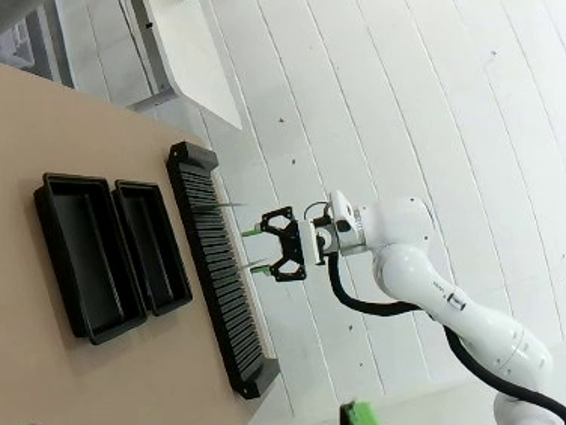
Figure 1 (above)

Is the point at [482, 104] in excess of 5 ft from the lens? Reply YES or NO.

YES

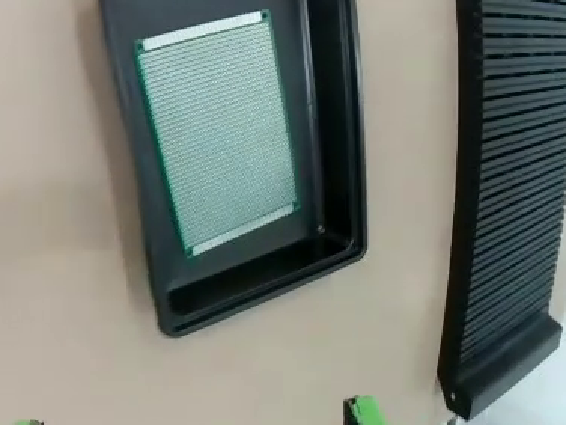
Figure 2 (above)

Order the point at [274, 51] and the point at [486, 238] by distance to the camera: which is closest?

the point at [274, 51]

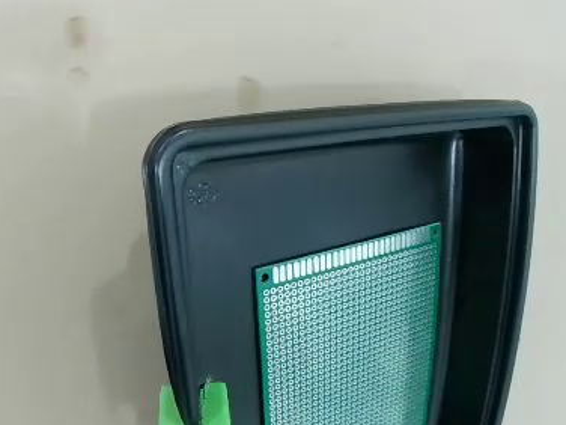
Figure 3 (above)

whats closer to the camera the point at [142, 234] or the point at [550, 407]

the point at [142, 234]

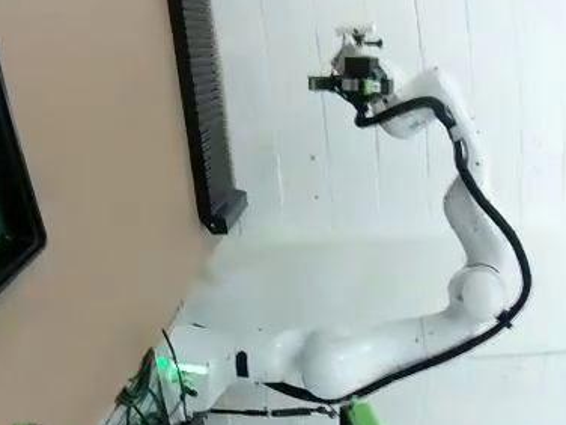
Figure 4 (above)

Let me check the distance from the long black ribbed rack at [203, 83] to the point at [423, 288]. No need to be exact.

5 ft

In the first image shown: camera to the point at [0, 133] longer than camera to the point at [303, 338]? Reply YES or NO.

NO

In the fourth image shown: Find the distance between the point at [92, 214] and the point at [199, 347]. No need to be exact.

2 ft

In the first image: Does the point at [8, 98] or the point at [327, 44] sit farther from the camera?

the point at [327, 44]

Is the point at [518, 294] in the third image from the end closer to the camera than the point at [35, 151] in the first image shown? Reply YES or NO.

YES

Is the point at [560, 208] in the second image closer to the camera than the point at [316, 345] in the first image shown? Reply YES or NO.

YES

